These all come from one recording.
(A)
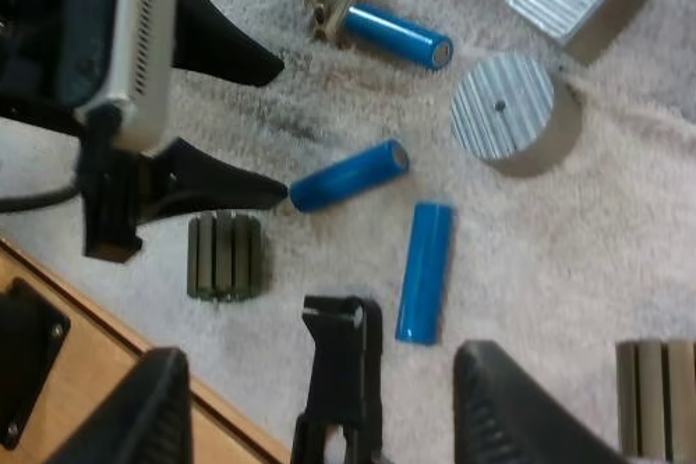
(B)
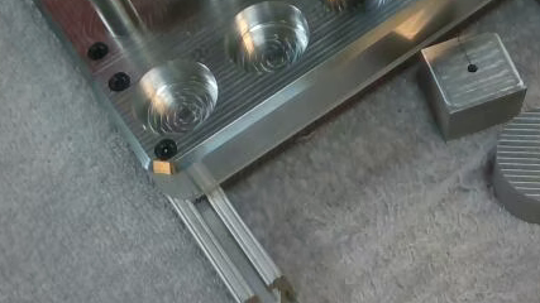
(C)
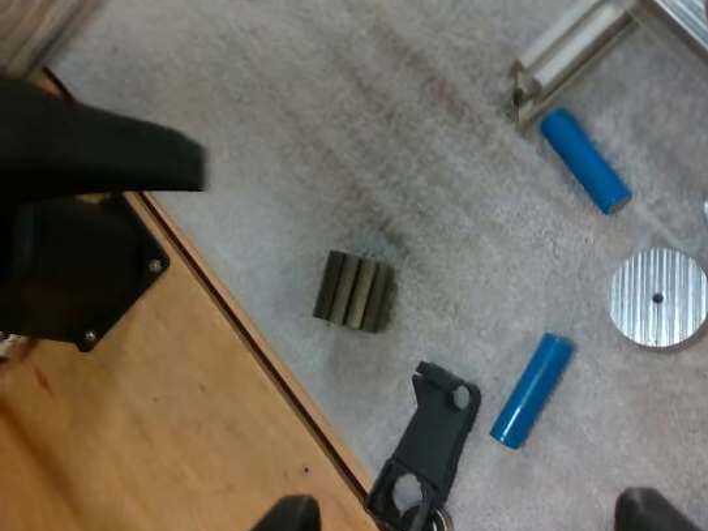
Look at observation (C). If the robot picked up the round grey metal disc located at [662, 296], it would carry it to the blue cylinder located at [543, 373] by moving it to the left in the frame.
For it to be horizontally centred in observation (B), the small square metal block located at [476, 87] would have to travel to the left.
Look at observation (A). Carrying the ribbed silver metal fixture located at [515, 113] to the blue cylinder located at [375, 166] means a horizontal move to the left in the frame.
